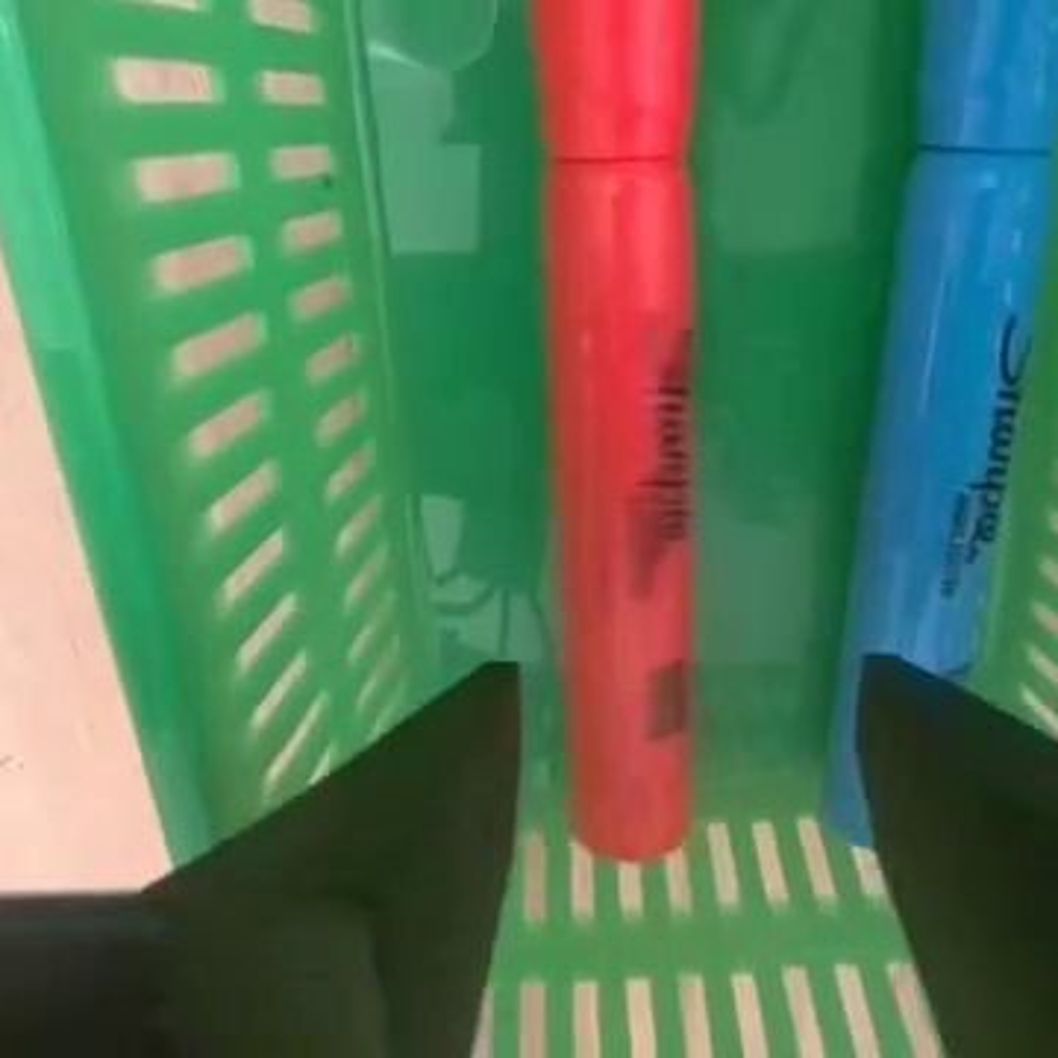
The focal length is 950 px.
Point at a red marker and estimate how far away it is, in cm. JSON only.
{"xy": [615, 45], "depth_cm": 8.8}
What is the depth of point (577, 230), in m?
0.096
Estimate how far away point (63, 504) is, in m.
0.131
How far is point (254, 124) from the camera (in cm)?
8.8
